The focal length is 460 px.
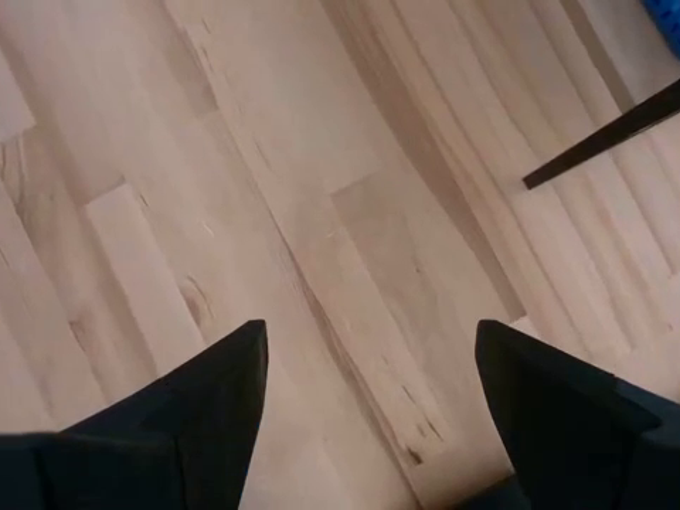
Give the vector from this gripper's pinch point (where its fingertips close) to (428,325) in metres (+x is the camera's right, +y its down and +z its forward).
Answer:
(0.059, 0.035, 0.246)

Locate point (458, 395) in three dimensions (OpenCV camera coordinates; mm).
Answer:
(91, 108, 352)

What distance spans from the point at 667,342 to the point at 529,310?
0.353ft

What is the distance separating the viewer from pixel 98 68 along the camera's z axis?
37.4 cm

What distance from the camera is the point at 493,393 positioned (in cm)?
9.9

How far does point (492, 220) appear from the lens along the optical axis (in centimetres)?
35.9

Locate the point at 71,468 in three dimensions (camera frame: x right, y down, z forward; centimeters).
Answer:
(-2.2, 1.8, 3.7)

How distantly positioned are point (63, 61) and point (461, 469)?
1.493ft

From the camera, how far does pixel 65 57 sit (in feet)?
1.230

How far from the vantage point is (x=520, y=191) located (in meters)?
0.359

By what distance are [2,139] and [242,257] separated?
223 mm

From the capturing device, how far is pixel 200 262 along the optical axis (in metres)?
0.363

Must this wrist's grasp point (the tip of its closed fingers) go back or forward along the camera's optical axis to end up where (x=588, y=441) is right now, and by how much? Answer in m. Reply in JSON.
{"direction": "back", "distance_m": 0.040}

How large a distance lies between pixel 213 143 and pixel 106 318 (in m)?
0.162

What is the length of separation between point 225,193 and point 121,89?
0.402 feet

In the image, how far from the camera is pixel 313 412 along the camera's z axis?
354mm

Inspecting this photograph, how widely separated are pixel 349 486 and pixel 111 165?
1.036ft

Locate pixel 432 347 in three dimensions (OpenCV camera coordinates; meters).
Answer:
(0.071, 0.071, 0.354)

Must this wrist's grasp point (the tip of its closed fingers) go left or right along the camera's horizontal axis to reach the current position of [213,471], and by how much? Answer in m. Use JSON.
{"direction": "left", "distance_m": 0.029}

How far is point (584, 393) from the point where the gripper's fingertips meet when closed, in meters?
0.048

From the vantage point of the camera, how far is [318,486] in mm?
351

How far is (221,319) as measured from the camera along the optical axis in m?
0.360
